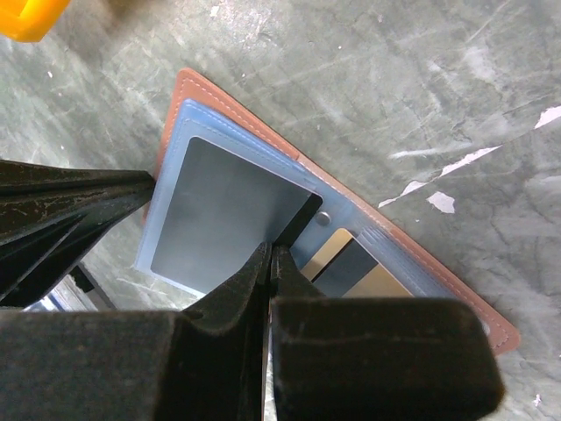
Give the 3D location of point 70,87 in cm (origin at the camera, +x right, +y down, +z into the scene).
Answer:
(-11.7, -6.5, 18.4)

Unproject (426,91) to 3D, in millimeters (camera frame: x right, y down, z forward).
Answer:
(42, -35, 103)

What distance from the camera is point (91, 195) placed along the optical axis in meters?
0.14

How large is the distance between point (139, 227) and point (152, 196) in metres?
0.04

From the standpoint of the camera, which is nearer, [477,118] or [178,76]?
[477,118]

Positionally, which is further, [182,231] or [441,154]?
[182,231]

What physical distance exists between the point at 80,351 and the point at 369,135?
10.5cm

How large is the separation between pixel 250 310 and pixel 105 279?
0.739 ft

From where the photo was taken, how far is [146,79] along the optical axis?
6.10 inches

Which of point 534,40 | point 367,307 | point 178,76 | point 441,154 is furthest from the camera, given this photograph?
point 178,76

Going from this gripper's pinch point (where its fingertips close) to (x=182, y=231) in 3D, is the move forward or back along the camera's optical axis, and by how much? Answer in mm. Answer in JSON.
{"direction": "forward", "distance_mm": 23}

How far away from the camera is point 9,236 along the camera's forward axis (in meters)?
0.11

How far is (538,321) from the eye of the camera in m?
0.12

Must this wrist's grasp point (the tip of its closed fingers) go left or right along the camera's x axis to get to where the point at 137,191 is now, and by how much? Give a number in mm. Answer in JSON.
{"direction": "left", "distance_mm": 68}

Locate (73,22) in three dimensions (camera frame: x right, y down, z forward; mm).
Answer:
(-102, -88, 162)

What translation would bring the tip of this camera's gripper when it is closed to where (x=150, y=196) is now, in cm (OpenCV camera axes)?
(-6.8, -2.3, 2.9)

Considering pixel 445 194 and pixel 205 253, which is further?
pixel 205 253

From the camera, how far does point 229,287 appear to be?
9.6 centimetres

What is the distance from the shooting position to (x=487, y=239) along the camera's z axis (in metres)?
0.11

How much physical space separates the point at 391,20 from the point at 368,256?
8.0 centimetres

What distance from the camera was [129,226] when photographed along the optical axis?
0.698 ft

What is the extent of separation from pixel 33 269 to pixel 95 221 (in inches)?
1.24

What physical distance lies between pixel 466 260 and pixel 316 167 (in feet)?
0.20

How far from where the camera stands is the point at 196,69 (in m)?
0.14

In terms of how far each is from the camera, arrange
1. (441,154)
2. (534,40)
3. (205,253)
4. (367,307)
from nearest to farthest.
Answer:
(367,307)
(534,40)
(441,154)
(205,253)

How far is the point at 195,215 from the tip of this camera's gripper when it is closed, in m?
0.04

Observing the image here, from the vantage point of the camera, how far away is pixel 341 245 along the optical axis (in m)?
0.14
